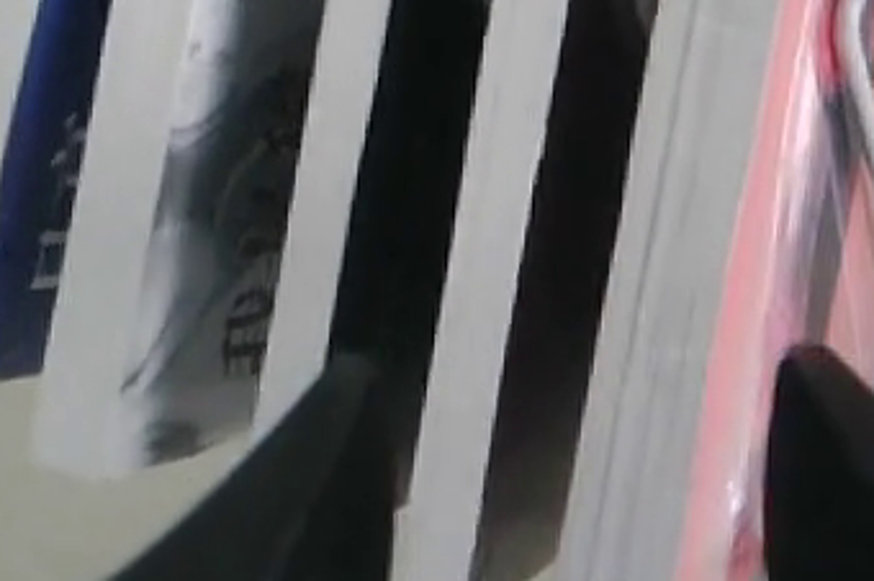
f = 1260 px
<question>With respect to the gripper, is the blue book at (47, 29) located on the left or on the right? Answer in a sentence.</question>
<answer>The lateral correction needed for the blue book at (47, 29) is to the left.</answer>
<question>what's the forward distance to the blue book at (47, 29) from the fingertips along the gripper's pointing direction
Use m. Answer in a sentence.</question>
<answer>The blue book at (47, 29) lies ahead of the gripper tips, along the gripper axis, by 0.112m.</answer>
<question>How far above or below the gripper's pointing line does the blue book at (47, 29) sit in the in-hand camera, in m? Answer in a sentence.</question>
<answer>Seen from the wrist camera, the blue book at (47, 29) sits off the gripper axis vertically, at 0.007m up.</answer>
